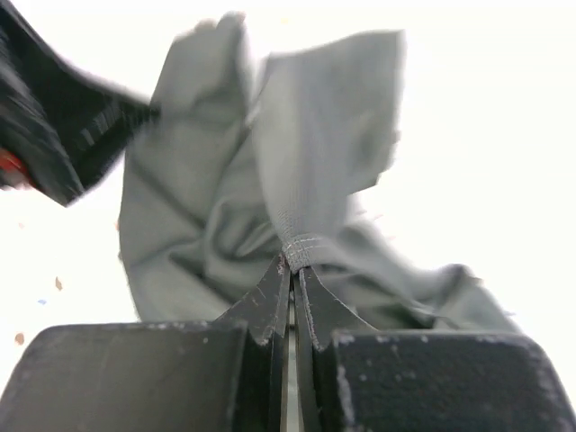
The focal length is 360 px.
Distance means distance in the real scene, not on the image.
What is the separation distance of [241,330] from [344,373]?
0.011 m

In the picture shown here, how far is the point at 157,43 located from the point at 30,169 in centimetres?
18.3

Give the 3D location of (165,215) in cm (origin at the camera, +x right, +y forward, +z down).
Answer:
(-10.3, 28.1, -0.5)

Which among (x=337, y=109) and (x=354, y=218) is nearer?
(x=337, y=109)

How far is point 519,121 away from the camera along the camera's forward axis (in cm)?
27.2

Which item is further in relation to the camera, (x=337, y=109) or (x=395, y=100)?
(x=395, y=100)

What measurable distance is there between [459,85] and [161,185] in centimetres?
24.7

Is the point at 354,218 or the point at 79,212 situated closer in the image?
the point at 354,218

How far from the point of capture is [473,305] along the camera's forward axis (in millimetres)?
277

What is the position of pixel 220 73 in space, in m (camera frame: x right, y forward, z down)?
(-0.054, 0.256, -0.107)

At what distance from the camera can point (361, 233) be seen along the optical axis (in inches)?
11.06

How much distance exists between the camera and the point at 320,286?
0.350ft

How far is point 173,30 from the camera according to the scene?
29.5 centimetres

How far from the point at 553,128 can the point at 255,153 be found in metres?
0.232

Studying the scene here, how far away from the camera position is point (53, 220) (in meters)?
0.322

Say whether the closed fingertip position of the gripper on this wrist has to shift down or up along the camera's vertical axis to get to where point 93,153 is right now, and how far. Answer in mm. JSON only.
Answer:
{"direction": "up", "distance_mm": 54}

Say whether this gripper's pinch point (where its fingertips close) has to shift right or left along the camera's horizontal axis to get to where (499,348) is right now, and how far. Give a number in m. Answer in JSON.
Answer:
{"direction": "right", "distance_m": 0.020}

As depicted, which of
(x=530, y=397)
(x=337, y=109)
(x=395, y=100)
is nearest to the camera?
(x=530, y=397)

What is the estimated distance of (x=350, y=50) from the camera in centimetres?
27.0

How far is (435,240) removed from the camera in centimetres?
28.7

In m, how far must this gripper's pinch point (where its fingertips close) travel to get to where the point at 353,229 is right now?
0.137

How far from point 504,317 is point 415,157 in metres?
0.148

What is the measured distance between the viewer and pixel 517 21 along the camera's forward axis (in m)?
0.266

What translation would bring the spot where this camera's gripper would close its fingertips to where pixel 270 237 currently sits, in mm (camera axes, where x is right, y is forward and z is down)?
(-18, 122, -6)

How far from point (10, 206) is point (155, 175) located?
0.535ft

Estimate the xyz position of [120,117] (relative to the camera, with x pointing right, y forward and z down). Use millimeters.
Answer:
(-100, 200, -59)

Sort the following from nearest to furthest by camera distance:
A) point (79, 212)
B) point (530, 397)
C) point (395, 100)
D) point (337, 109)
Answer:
point (530, 397)
point (337, 109)
point (395, 100)
point (79, 212)
